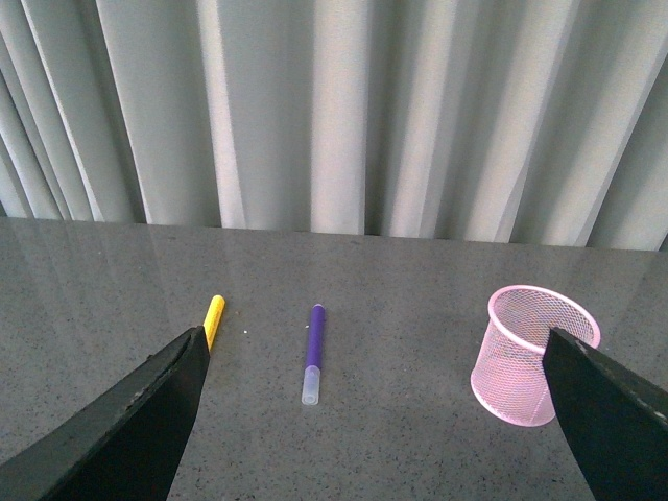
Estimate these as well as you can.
[request] Is the yellow marker @ 214,313 to your left, gripper-wise?
a. No b. Yes
[reply] b. Yes
[request] Does the purple pen @ 316,326 lie on the left-hand or right-hand side of the gripper?
a. right b. left
[reply] b. left
